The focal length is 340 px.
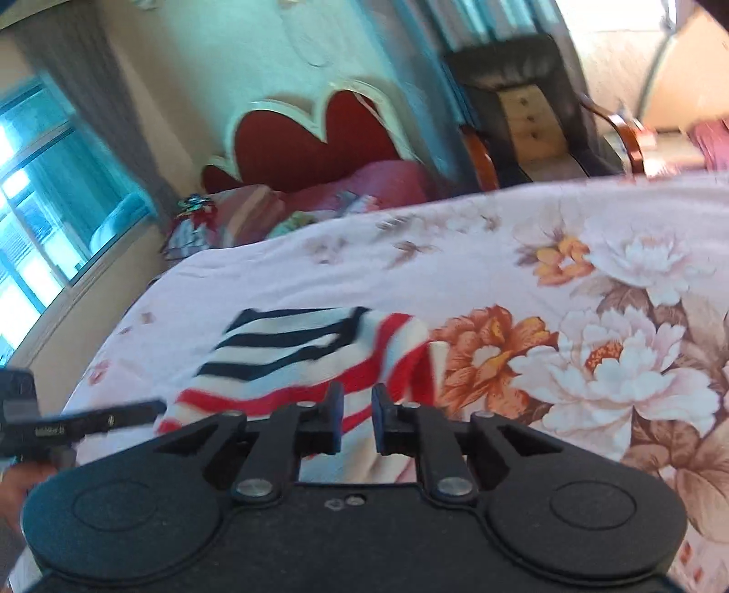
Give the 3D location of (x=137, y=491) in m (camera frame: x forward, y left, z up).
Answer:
(0.049, 0.043, -0.035)

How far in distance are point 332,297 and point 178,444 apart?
29.4cm

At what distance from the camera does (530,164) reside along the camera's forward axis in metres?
1.006

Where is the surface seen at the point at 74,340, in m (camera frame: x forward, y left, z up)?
(1.313, 1.492, -0.152)

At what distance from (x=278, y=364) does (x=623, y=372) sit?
0.806ft

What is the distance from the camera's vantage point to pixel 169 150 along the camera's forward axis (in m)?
1.821

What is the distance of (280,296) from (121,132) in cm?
199.6

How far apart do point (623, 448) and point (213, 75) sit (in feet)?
7.116

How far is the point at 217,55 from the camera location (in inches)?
53.22

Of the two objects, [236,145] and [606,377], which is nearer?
[606,377]

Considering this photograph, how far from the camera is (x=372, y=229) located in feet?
1.368

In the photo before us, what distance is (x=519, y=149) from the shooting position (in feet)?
3.274

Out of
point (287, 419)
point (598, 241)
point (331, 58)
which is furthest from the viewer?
point (331, 58)

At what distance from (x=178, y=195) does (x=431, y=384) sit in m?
2.159

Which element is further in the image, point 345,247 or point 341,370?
point 345,247

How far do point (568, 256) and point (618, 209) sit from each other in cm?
8.6

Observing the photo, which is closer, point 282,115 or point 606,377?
point 606,377

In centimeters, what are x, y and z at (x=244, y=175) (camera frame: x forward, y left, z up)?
(180.3, 67.1, 79.9)

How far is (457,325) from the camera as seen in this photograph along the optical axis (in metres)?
0.262

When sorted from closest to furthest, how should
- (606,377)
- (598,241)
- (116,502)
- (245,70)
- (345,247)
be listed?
(116,502), (606,377), (598,241), (345,247), (245,70)

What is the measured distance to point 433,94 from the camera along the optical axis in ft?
3.778

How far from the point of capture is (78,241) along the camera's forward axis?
2301 mm

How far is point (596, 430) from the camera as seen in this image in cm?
14.8
